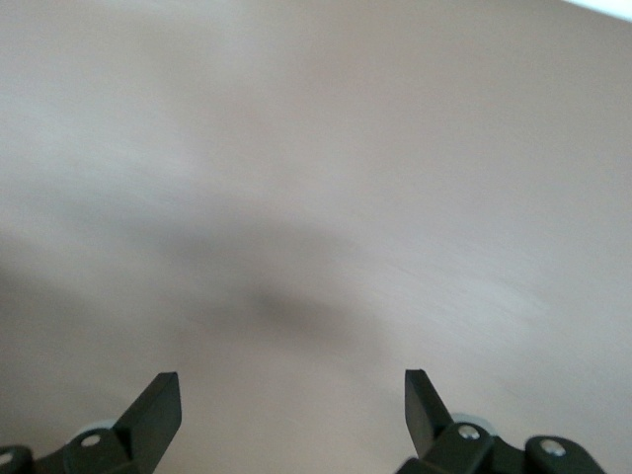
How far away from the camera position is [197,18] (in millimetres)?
289

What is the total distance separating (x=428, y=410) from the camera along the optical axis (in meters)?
0.12

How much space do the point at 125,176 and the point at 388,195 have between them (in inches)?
7.77

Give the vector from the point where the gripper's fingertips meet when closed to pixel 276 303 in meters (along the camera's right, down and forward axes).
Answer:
(-0.019, -0.013, 0.113)

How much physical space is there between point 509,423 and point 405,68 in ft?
0.86

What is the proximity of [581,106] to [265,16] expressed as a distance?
0.24 meters

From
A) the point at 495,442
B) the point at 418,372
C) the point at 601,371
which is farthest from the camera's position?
the point at 601,371

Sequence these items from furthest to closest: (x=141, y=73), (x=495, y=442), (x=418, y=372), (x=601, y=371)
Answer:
(x=141, y=73) > (x=601, y=371) > (x=418, y=372) > (x=495, y=442)

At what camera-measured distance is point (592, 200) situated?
26.5 centimetres

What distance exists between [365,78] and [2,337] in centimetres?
33.6

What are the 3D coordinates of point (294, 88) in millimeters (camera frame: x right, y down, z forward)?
(-18, -111, 283)

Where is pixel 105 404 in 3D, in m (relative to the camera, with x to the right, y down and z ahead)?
(-0.158, 0.123, 0.280)

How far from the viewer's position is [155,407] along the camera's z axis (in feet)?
0.42

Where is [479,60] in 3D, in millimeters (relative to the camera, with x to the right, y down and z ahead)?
(116, -128, 273)

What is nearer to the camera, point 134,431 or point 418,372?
point 134,431

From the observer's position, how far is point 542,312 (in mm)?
265

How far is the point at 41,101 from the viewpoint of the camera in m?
0.29

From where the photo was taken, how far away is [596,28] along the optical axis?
10.57 inches

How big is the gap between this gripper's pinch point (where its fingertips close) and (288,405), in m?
0.12

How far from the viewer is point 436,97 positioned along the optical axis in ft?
0.90

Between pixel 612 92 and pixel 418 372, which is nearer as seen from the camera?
pixel 418 372

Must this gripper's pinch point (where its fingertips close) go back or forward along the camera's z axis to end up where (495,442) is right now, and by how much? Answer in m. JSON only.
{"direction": "back", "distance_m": 0.063}

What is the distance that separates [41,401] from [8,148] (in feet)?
0.64

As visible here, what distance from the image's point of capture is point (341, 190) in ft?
0.91

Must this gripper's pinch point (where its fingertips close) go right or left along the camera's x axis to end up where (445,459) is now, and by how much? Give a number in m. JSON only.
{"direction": "right", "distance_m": 0.042}

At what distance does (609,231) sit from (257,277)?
25.1cm
